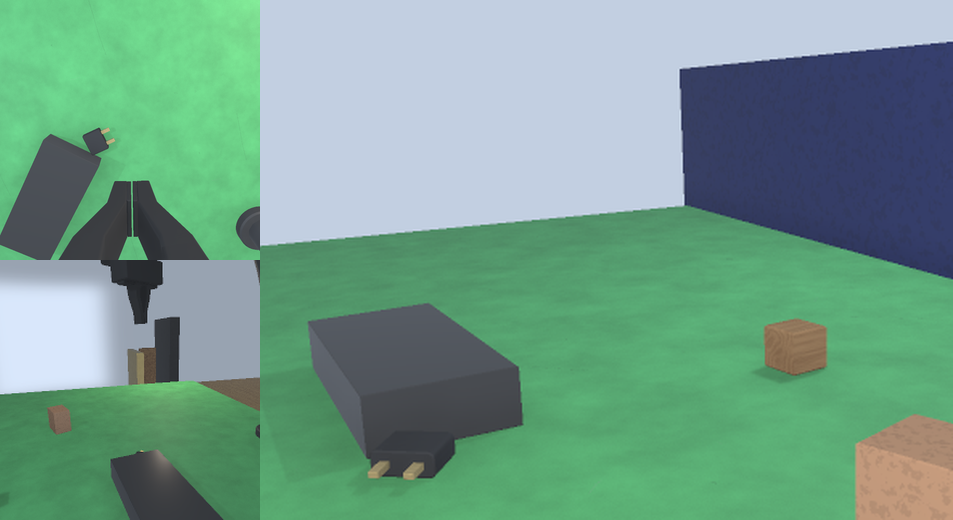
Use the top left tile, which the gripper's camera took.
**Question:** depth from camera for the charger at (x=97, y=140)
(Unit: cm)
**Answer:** approximately 43.8 centimetres

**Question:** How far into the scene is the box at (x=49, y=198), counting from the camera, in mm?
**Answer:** approximately 436 millimetres

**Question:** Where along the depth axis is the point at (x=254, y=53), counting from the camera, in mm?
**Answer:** approximately 422 millimetres

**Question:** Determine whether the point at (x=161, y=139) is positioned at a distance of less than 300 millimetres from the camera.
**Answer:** no

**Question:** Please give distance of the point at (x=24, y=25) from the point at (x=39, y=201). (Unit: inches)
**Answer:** approximately 12.1 inches

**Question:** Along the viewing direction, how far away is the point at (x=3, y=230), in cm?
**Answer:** approximately 44.9 centimetres

